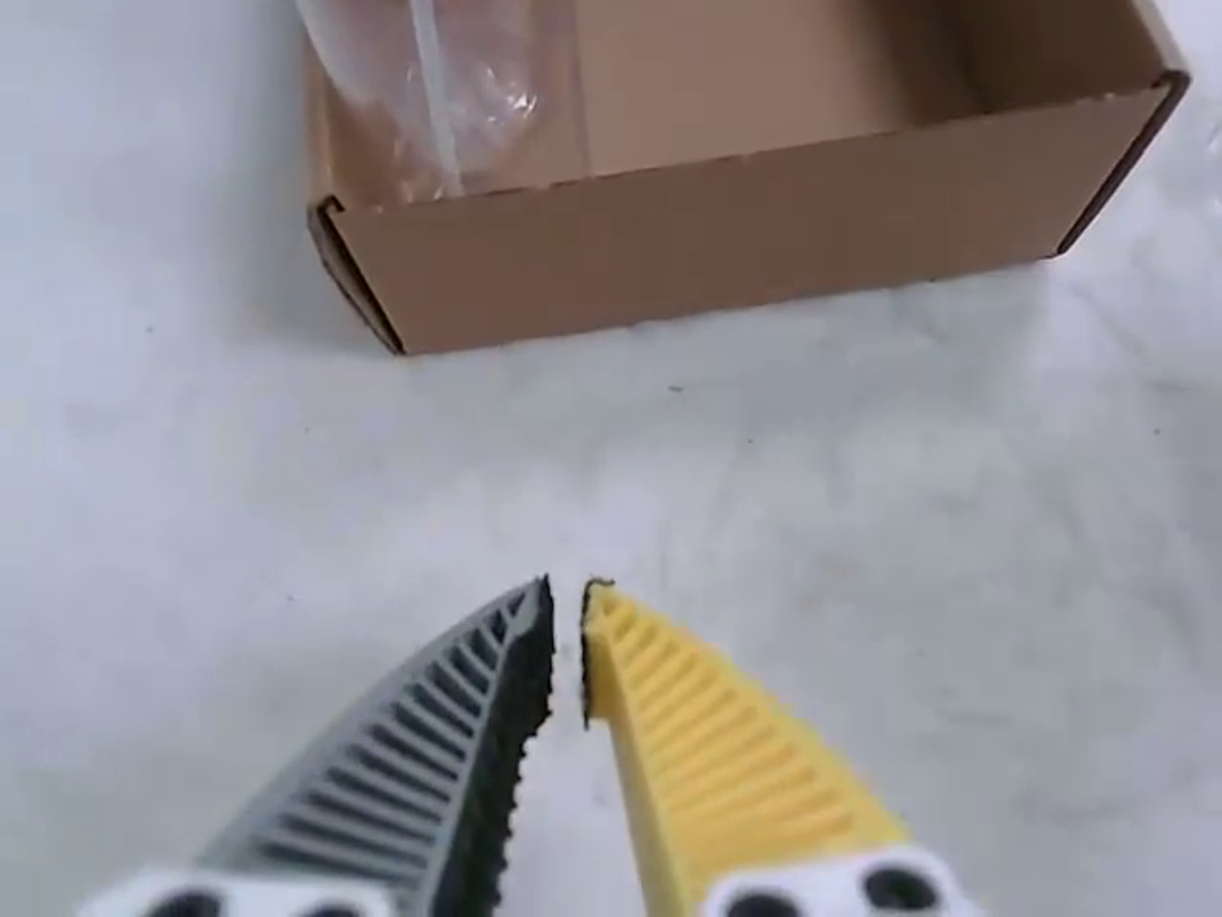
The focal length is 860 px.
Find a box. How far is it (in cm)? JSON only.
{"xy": [726, 239], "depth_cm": 16.6}
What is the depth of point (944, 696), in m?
0.160
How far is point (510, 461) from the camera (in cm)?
17.9
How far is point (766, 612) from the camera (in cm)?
16.6
